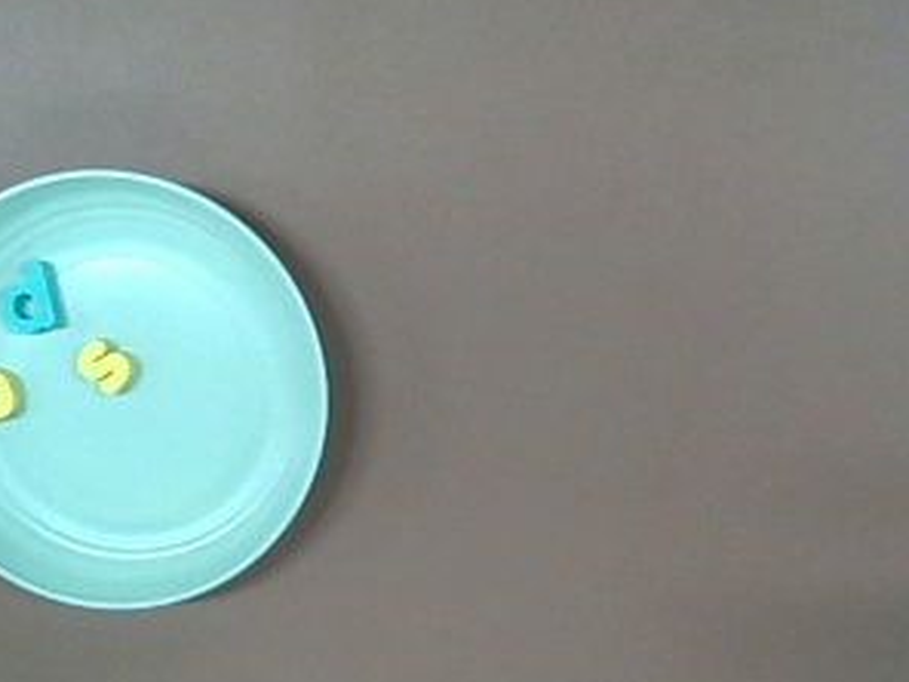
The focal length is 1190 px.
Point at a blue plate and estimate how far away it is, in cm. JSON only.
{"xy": [127, 499], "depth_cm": 55.3}
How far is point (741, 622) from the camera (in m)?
0.559
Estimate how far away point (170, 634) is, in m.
0.567
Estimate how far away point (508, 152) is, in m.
0.536
